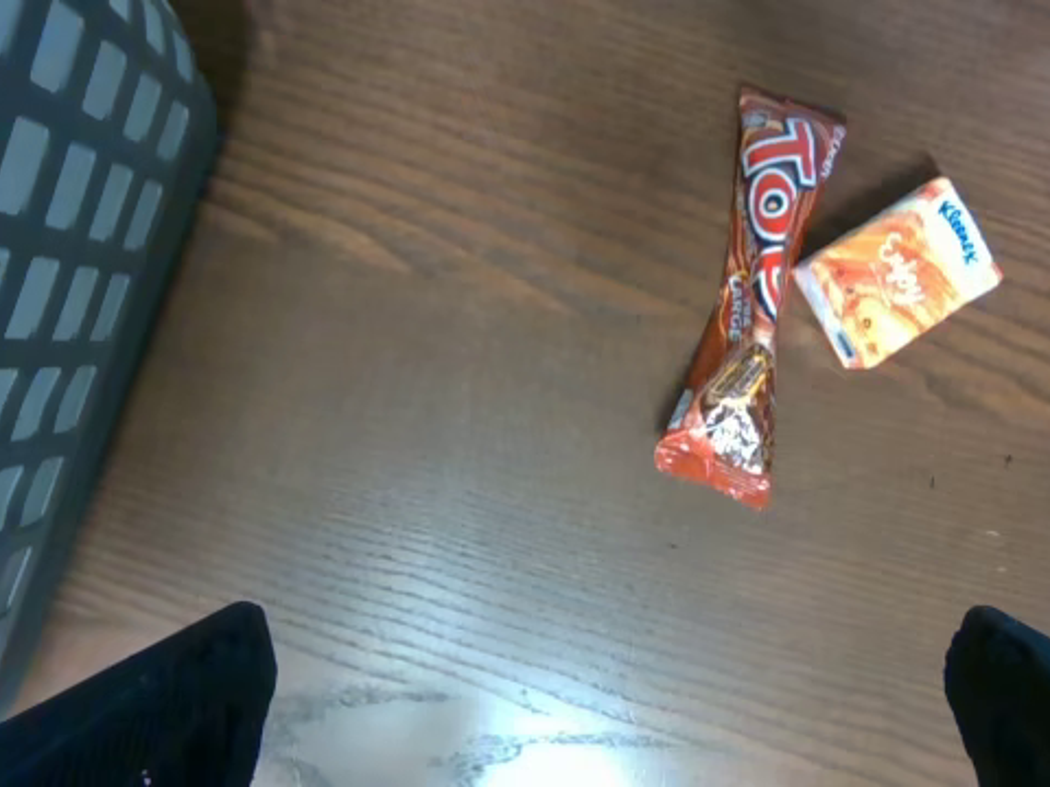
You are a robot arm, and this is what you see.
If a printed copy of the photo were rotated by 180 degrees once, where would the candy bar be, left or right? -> left
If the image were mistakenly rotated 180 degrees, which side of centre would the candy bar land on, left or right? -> left
